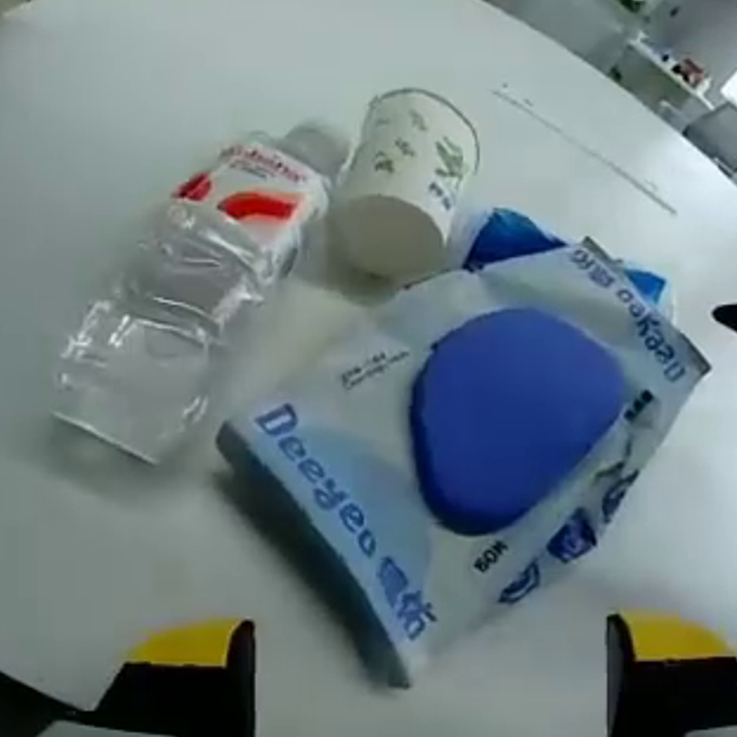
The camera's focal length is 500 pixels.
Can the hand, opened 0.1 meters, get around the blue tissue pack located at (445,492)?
no
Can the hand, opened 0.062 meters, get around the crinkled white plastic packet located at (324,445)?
no
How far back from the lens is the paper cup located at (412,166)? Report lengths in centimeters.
Looks like 20.2 centimeters.
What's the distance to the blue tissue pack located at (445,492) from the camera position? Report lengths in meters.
0.173 meters, roughly.
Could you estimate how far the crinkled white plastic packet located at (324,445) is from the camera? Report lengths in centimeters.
Looks like 16.6 centimeters.
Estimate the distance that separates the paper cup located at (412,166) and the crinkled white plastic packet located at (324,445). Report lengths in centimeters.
12.7 centimeters or so.
